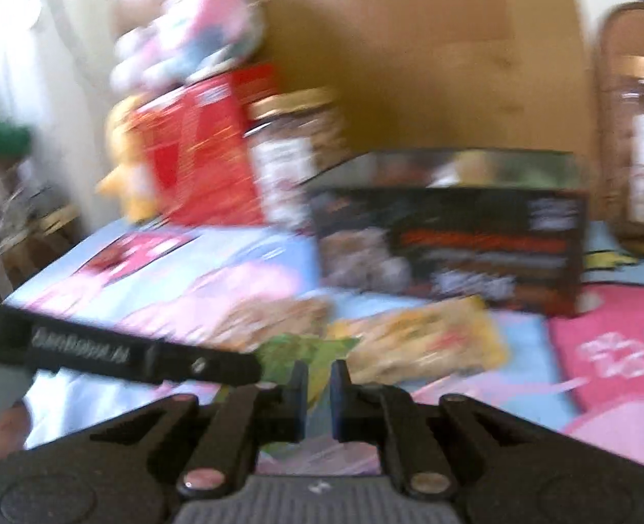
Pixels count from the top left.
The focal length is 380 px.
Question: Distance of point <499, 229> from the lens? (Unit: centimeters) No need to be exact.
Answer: 21cm

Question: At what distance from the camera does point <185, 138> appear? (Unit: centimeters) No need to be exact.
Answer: 46cm

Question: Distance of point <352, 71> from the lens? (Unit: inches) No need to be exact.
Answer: 18in

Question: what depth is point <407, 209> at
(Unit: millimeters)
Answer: 237mm

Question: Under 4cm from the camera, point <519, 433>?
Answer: no

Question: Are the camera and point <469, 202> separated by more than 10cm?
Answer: yes

